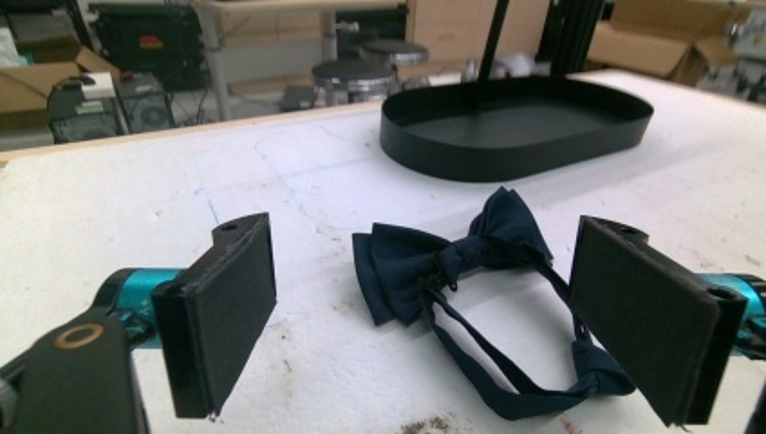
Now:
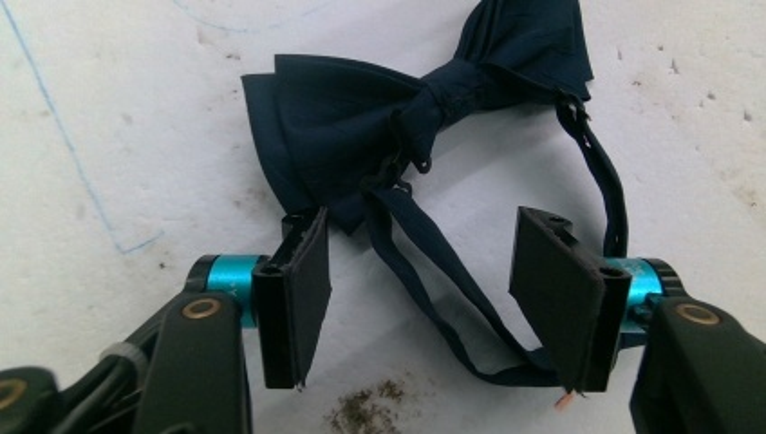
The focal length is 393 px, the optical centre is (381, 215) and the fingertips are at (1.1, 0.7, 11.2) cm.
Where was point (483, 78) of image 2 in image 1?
[485, 243]
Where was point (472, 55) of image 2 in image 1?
[477, 232]
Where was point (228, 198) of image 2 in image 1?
[329, 304]
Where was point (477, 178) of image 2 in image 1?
[488, 304]
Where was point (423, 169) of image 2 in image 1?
[453, 288]
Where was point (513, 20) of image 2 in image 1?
[498, 222]
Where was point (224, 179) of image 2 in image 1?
[327, 295]
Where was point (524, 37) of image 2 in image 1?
[506, 228]
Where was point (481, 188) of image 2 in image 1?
[491, 309]
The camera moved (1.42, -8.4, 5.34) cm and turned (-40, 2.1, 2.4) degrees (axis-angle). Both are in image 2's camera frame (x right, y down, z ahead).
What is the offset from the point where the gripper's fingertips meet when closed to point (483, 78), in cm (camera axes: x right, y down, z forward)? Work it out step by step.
In image 1: (485, 243)
Lens distortion: small
With the camera's turn undone = (485, 243) rotated by (40, -2.1, -2.4) degrees = (486, -74)
Shift in y = -74 − 78 = -152 px
Pixels from centre = -74 − 215 = -289 px
Depth = (focal length × move down − pixels from centre × move ahead) / shift = (393 × (-8.4) − (-289) × 5.34) / (-152) = (-3301.2 − (-1543.26)) / (-152) = -1757.94 / (-152) = 11.6 cm
Right of the camera = (x − centre x) × depth / focal length = (483 − 381) × 11.6 / 393 = 3.0 cm
Down from the camera = (y − centre y) × depth / focal length = (78 − 215) × 11.6 / 393 = -4.0 cm
From the fingertips = (right, down, depth) − fingertips = (3.0, -4.0, 11.6) − (1.1, 0.7, 11.2) = (1.9, -4.7, 0.4) cm
Is that point where the fingertips would close? no
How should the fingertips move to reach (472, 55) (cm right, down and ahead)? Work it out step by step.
In image 1: (477, 232)
Lens distortion: small
With the camera's turn undone = (477, 232) rotated by (40, -2.1, -2.4) degrees = (478, -91)
Shift in y = -91 − 55 = -146 px
Pixels from centre = -91 − 215 = -306 px
Depth = (focal length × move down − pixels from centre × move ahead) / shift = (393 × (-8.4) − (-306) × 5.34) / (-146) = (-3301.2 − (-1634.04)) / (-146) = -1667.16 / (-146) = 11.4 cm
Right of the camera = (x − centre x) × depth / focal length = (472 − 381) × 11.4 / 393 = 2.6 cm
Down from the camera = (y − centre y) × depth / focal length = (55 − 215) × 11.4 / 393 = -4.6 cm
From the fingertips = (right, down, depth) − fingertips = (2.6, -4.6, 11.4) − (1.1, 0.7, 11.2) = (1.5, -5.3, 0.2) cm
Is that point where the fingertips would close? no
